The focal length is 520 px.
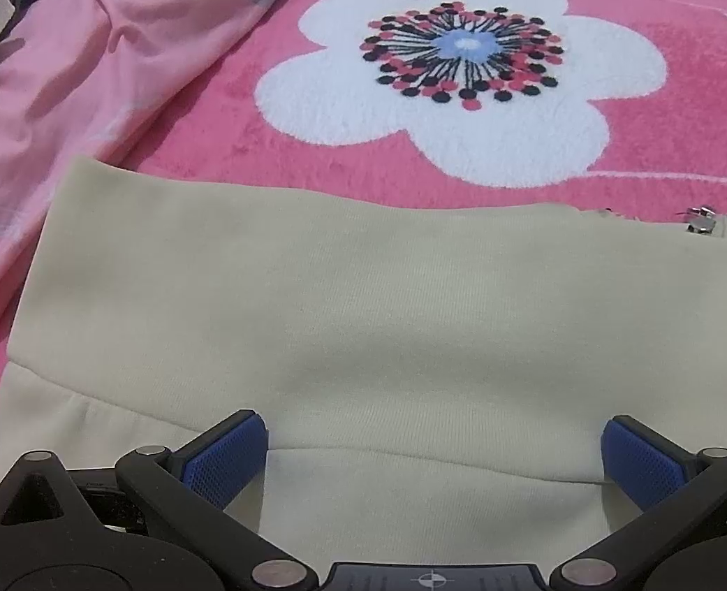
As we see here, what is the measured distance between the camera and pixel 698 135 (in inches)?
8.97

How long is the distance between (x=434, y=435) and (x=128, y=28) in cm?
27.1

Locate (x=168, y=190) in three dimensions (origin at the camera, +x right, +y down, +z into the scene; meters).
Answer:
(-0.076, -0.040, 0.190)

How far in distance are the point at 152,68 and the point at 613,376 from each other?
274 mm

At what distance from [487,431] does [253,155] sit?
18.1 cm

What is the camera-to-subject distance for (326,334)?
0.508ft

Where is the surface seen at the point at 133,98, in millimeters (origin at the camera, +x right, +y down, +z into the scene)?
(-126, -103, 248)

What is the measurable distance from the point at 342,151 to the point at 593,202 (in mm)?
121

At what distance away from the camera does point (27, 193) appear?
225mm

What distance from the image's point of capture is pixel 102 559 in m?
0.06

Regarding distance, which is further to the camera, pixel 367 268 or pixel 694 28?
pixel 694 28

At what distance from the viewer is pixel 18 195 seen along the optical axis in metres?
0.22

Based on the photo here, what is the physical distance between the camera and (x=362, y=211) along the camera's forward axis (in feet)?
0.57

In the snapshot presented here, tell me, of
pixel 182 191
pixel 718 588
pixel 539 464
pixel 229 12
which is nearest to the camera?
pixel 718 588

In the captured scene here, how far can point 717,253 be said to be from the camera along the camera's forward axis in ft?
0.49

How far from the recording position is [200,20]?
29.7 cm

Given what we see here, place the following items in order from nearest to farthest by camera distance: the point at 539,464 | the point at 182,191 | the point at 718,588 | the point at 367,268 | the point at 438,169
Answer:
the point at 718,588 → the point at 539,464 → the point at 367,268 → the point at 182,191 → the point at 438,169

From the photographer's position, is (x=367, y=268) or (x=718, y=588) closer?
(x=718, y=588)

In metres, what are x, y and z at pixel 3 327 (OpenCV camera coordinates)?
(-0.182, 0.015, 0.216)

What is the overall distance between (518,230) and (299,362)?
80 millimetres

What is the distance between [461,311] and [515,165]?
0.11m

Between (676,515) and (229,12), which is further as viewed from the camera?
(229,12)

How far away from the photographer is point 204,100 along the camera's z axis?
290 mm
